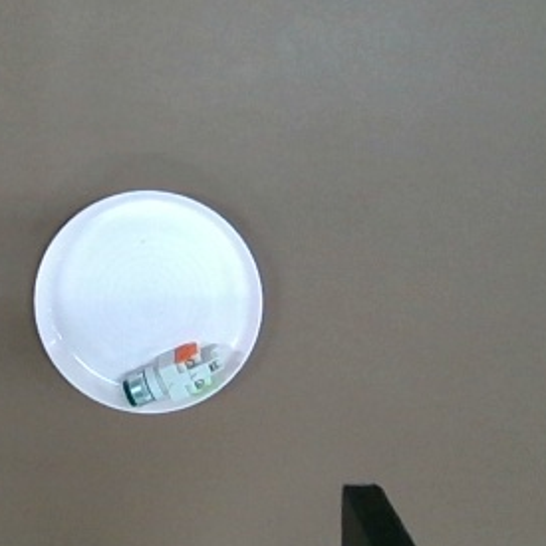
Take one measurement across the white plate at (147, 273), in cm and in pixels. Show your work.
Physical span ≈ 18.3 cm
Edges: (34, 301), (261, 301)
Span in the image = 261 - 34 = 227 px
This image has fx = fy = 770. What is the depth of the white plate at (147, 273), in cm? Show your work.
Depth = focal length · physical span / span in the image = 770 · 18.3 / 227 = 62.1 cm
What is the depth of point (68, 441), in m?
0.66
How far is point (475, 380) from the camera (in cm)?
63.9
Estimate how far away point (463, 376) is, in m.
0.64
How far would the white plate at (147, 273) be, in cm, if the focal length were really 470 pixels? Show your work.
Depth = focal length · physical span / span in the image = 470 · 18.3 / 227 = 37.9 cm
